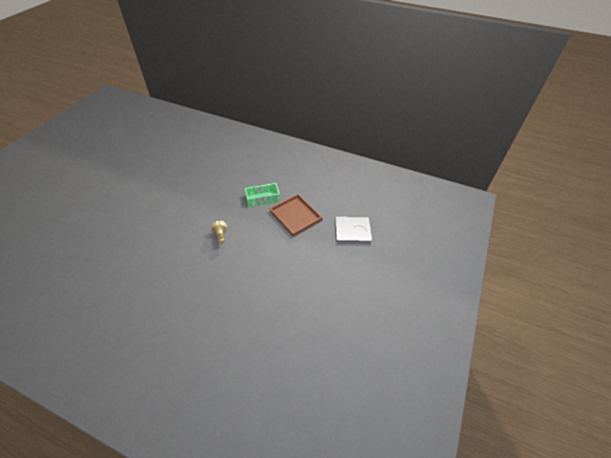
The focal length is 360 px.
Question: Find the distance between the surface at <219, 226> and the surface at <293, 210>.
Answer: Around 20.1 cm

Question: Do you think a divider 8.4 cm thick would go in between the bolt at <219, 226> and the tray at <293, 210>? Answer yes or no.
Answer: Yes

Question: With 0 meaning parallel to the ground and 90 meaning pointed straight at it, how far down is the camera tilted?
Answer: Around 50 degrees

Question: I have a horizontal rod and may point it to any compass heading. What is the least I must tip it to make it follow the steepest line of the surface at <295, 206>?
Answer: Around 1 degree

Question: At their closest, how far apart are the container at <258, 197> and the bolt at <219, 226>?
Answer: Around 9.2 cm

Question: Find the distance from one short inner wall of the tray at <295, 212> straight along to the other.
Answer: Around 10.1 cm

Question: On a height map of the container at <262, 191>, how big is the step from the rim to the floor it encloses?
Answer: Around 2.8 cm

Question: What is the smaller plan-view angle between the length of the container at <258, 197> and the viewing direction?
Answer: Around 75 degrees

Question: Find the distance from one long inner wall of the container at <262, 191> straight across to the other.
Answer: Around 3.8 cm

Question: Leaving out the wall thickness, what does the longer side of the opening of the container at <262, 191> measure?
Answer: Around 8.1 cm

